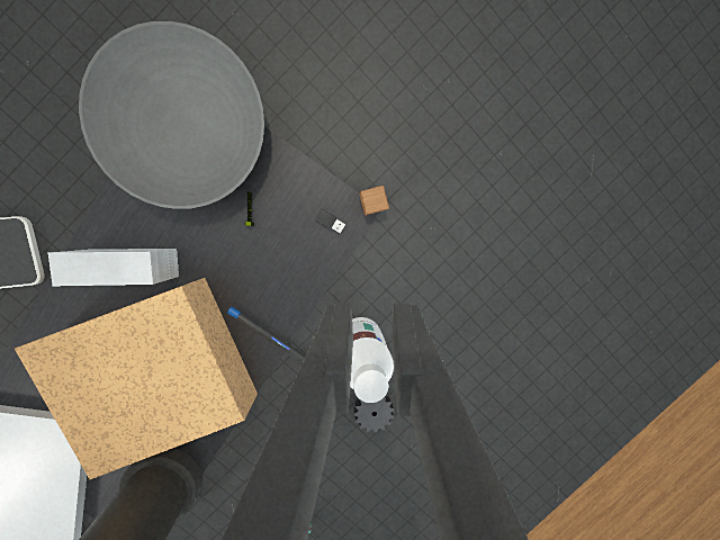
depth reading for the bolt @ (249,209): 34.9cm
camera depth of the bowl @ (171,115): 33.3cm
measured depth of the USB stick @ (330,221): 35.5cm
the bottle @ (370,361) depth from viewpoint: 28.2cm
